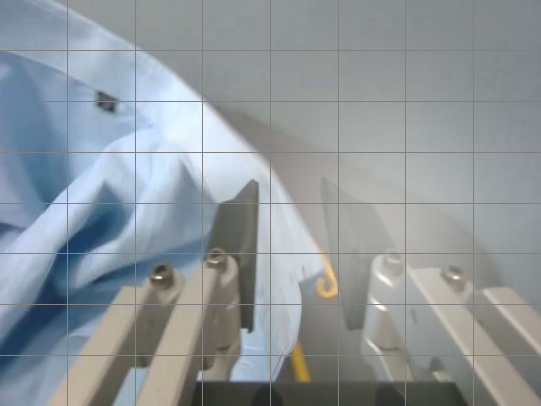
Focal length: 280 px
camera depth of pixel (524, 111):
12.0 in
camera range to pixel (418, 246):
14.7 in
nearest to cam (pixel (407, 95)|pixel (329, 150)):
pixel (407, 95)
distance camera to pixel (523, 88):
11.6 in
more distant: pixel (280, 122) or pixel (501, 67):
pixel (280, 122)
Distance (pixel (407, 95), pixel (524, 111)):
4.8 in
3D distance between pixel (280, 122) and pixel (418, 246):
9.3 in
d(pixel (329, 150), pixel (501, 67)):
8.1 in
